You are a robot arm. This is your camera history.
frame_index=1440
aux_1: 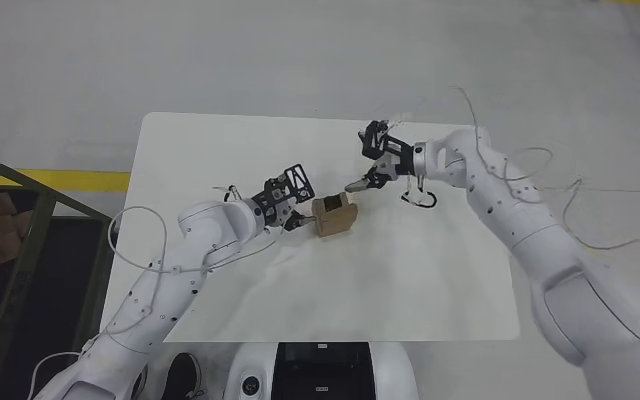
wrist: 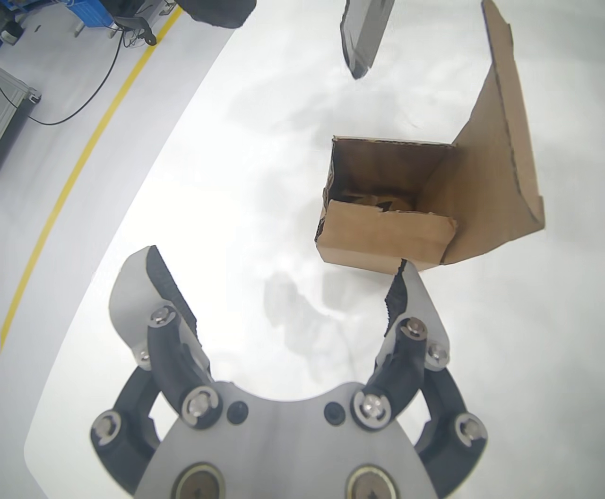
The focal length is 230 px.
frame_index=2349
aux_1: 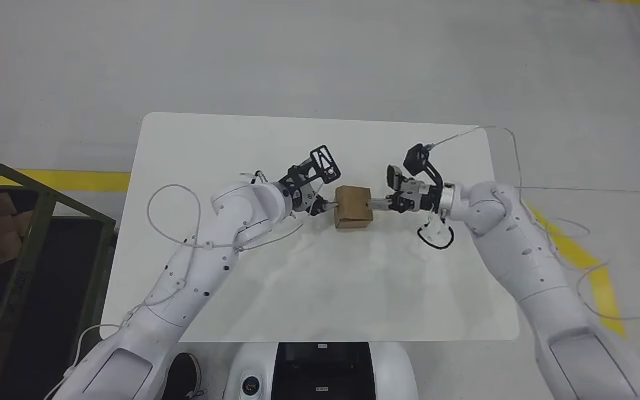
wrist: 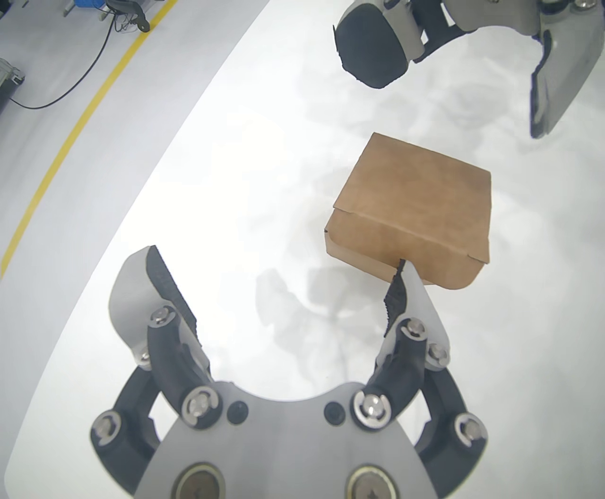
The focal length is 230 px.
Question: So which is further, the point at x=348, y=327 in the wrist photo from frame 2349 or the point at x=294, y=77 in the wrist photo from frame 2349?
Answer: I'd go with the point at x=294, y=77 in the wrist photo from frame 2349.

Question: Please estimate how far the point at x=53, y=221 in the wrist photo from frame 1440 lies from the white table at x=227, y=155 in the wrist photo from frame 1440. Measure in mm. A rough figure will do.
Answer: I get 1842 millimetres.

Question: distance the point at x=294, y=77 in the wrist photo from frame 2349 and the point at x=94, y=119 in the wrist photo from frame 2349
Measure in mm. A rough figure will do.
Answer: I get 1659 millimetres.

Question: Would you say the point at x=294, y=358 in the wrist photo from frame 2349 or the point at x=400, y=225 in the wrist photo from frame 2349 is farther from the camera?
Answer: Looks like the point at x=294, y=358 in the wrist photo from frame 2349.

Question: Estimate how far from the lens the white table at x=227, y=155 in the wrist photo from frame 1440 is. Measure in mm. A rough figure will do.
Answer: The white table at x=227, y=155 in the wrist photo from frame 1440 sits about 287 millimetres away.

